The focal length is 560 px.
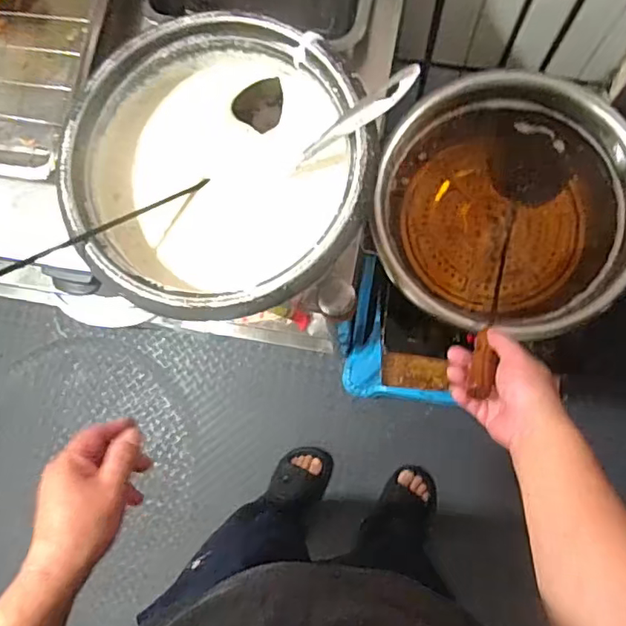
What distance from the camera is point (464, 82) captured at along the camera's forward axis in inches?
29.12

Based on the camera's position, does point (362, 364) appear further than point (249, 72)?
Yes

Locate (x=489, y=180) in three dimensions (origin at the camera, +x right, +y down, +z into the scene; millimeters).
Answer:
(241, -183, 773)

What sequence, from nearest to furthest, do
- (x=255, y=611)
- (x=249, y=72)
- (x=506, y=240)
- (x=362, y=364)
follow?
1. (x=255, y=611)
2. (x=249, y=72)
3. (x=506, y=240)
4. (x=362, y=364)

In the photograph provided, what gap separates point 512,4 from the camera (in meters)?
0.75

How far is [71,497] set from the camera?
0.41 m

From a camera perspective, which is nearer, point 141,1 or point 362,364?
point 141,1

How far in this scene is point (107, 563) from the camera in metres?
1.27

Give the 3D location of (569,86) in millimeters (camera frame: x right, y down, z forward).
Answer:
(344, -306, 763)

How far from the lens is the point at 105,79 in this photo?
495mm

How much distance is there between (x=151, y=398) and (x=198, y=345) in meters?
0.17

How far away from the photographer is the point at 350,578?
37.0cm

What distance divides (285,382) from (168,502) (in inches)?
15.72

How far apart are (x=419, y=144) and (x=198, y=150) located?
343mm

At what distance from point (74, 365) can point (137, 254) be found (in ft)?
3.07

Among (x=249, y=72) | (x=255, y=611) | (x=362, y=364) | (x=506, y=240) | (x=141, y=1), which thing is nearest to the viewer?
(x=255, y=611)

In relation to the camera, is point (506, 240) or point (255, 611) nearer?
point (255, 611)

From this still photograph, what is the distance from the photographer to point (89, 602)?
4.044 ft

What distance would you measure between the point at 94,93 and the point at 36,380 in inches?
41.50

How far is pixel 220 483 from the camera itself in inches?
51.95

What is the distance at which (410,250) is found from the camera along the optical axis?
2.588 feet

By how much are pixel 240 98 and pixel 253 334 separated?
84.5 cm

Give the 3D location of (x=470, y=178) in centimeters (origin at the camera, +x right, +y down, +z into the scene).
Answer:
(21.5, -18.5, 77.5)
